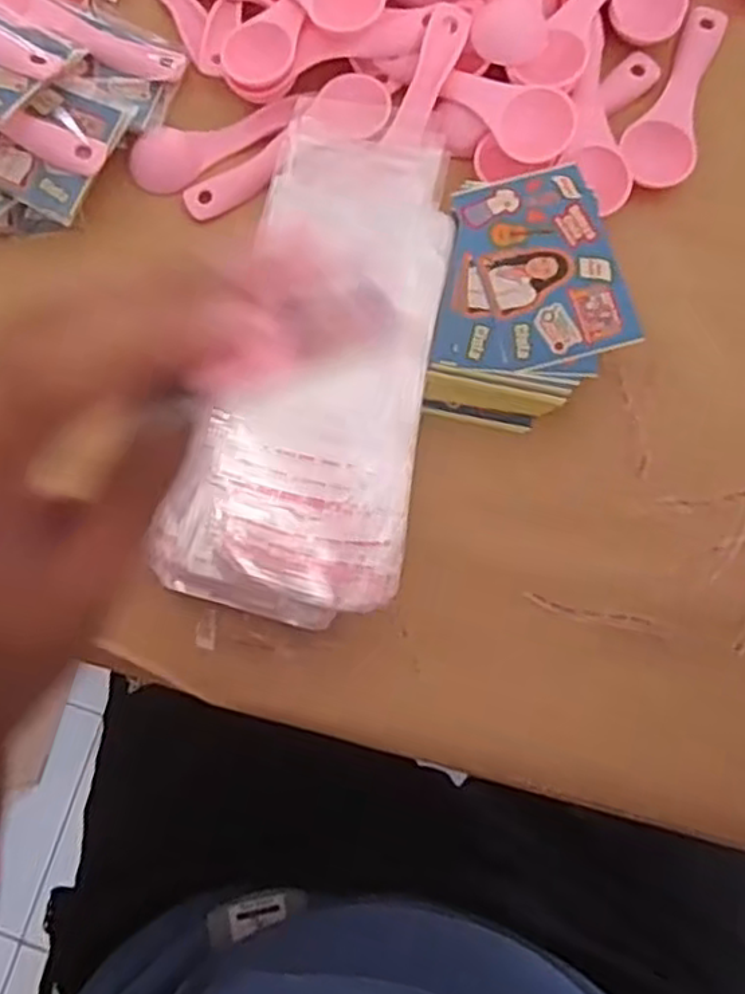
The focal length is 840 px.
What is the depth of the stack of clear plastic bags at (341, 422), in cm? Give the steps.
Edges: (379, 140), (260, 616)
Actual size across the view ≈ 22.0 cm
Size in pixels = √((379 - 260)² + (616 - 140)²) = 491 px
Distance from the camera = focal length · actual size / size in pixels = 840 · 22.0 / 491 = 37.6 cm
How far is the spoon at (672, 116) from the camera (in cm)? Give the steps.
Edges: (695, 5), (653, 191)
Actual size across the view ≈ 9.5 cm
Size in pixels = √((695 - 653)² + (191 - 5)²) = 191 px
Distance from the camera = focal length · actual size / size in pixels = 840 · 9.5 / 191 = 41.8 cm
